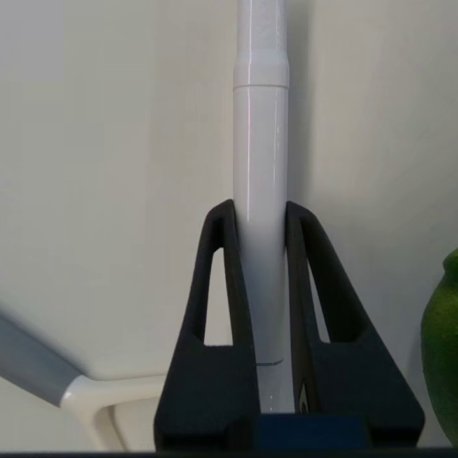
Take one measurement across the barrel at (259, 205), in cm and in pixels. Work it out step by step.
Physical size ~ 1.5 cm
Edges: (235, 205), (285, 205)
Size in pixels = 285 - 235 = 50 px
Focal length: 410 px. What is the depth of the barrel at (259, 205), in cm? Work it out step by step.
Depth = focal length * physical size / size in pixels = 410 * 1.5 / 50 = 12.3 cm
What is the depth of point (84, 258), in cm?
19.5
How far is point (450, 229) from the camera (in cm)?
13.3
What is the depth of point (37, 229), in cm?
20.4
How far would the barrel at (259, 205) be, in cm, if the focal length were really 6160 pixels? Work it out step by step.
Depth = focal length * physical size / size in pixels = 6160 * 1.5 / 50 = 184.8 cm
